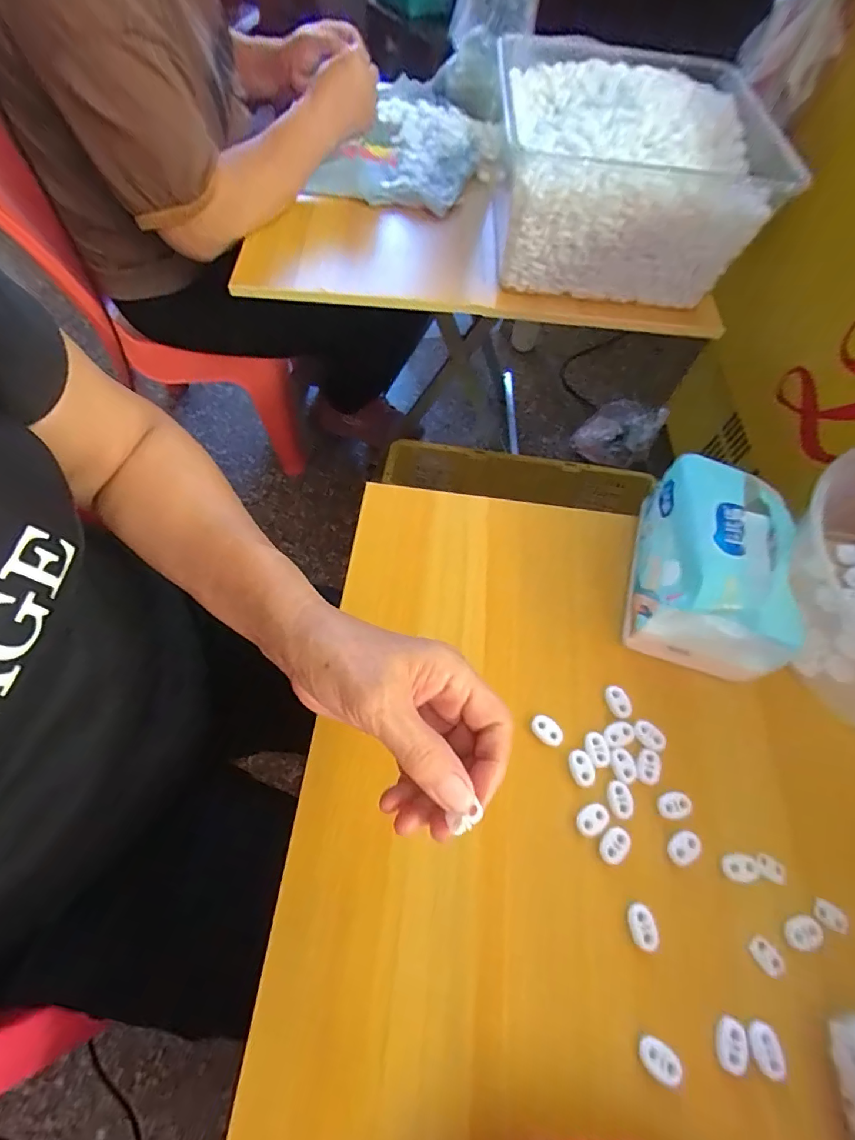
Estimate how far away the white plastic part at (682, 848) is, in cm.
29.4
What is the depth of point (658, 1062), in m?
0.25
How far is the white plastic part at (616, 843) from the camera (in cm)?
29.4
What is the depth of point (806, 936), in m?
0.28
